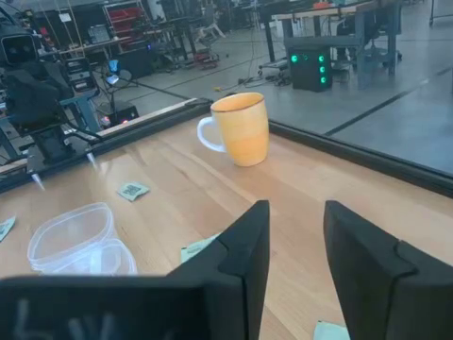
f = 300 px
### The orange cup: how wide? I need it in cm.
Somewhere near 12.0 cm.

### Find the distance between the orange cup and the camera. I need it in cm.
I'd say 46.5 cm.

